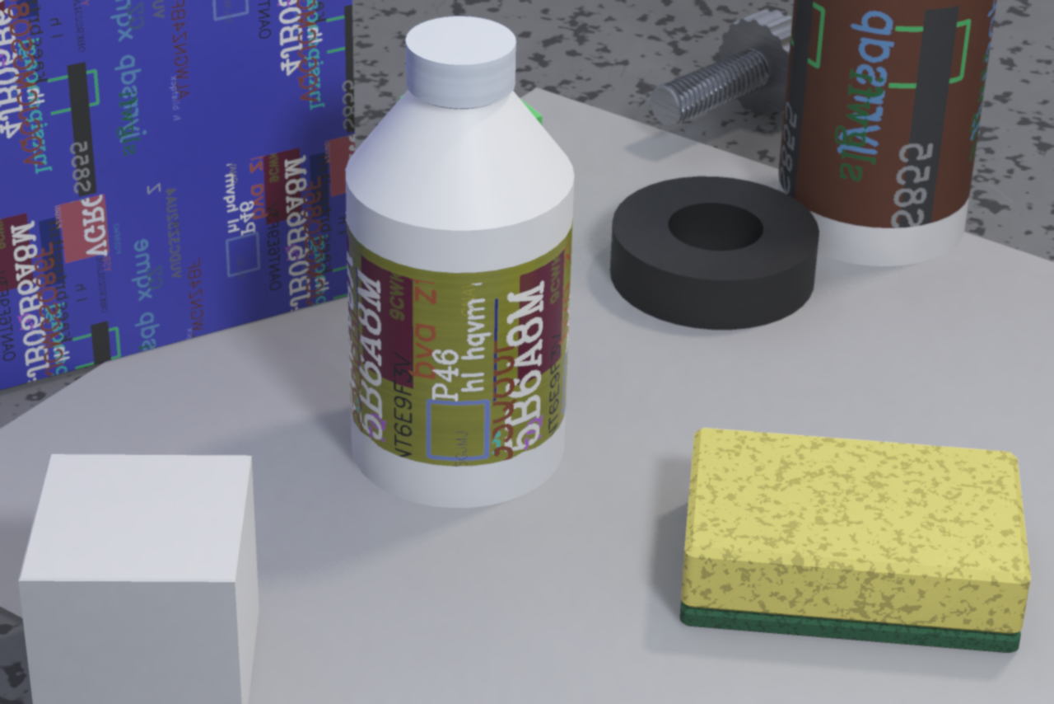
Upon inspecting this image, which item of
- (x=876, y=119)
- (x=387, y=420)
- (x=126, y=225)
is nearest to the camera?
(x=387, y=420)

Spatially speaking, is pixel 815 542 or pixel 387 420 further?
pixel 387 420

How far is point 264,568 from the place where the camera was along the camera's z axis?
0.680 m

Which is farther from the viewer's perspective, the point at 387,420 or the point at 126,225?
the point at 126,225

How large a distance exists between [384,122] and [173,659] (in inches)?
6.46

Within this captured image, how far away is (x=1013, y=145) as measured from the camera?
0.905m

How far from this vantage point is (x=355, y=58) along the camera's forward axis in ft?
3.127

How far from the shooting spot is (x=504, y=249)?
0.661m

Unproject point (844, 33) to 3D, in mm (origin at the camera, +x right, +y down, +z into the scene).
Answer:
(103, -103, 785)

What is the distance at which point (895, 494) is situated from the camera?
2.200 ft

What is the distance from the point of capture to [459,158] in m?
0.655

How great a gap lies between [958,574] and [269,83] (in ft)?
0.857

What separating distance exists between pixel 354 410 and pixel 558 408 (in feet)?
0.198

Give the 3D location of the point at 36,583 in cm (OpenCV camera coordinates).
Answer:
(-12.0, 5.6, 59.0)

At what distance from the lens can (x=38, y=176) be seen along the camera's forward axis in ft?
2.360

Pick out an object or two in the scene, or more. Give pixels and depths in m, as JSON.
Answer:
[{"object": "block", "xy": [142, 580], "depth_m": 0.591}, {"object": "bolt", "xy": [735, 74], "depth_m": 0.891}]

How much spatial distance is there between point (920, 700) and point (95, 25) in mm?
304

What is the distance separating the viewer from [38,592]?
592mm
